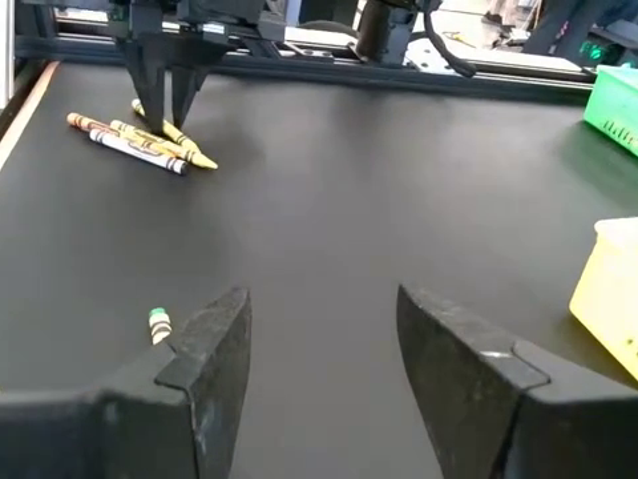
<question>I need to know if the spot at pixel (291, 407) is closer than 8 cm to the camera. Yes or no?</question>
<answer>no</answer>
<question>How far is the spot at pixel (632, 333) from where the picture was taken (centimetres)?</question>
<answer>about 22.9 cm</answer>
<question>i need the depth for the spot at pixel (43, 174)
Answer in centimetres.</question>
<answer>about 26.6 cm</answer>
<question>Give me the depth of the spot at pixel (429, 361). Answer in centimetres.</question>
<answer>about 8.5 cm</answer>
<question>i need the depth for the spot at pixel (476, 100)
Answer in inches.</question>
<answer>about 20.3 in</answer>
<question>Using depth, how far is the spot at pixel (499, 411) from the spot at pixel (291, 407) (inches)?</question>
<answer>about 5.3 in</answer>
